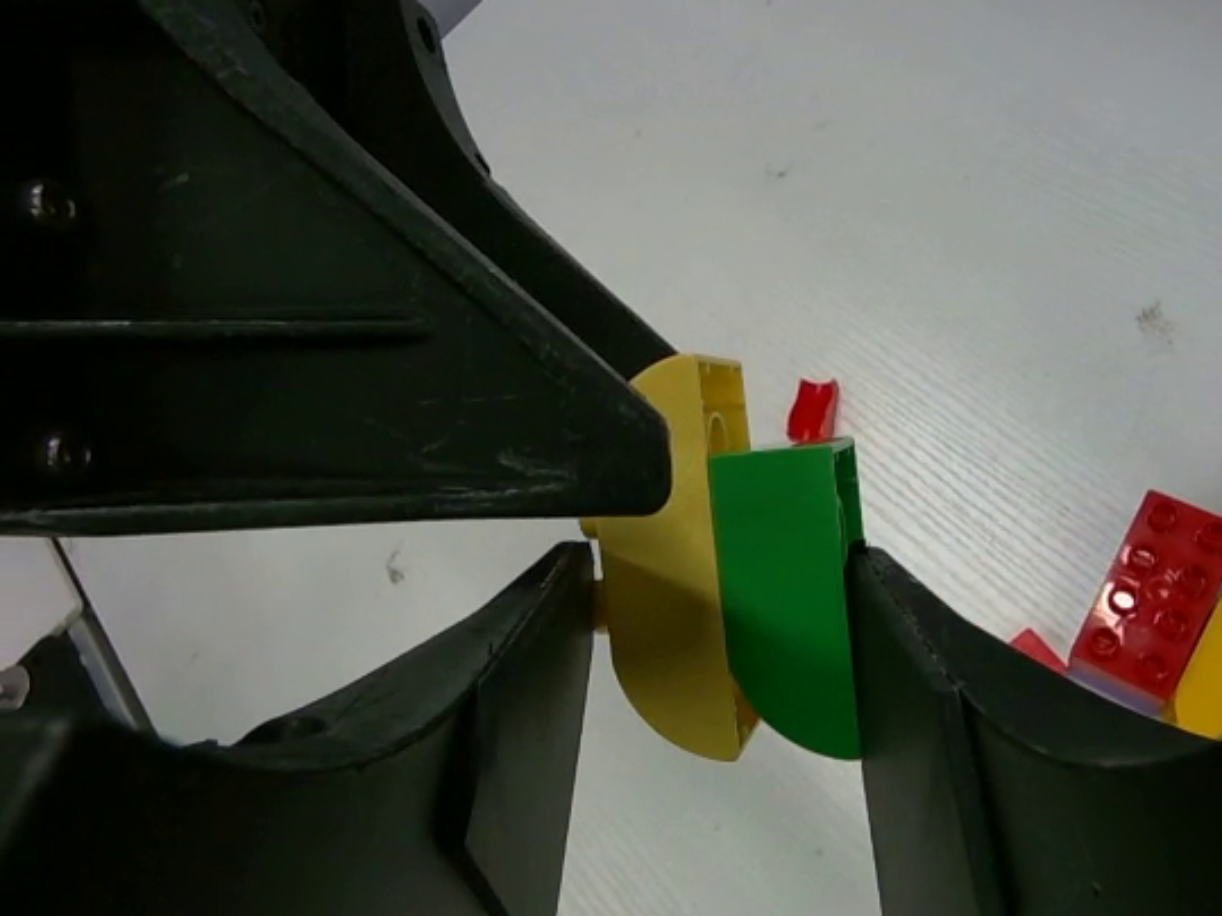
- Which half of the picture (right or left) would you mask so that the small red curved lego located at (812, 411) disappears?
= right
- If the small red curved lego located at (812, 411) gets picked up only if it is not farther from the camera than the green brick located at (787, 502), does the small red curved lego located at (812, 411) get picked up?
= no
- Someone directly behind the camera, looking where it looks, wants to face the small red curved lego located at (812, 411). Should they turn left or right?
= right
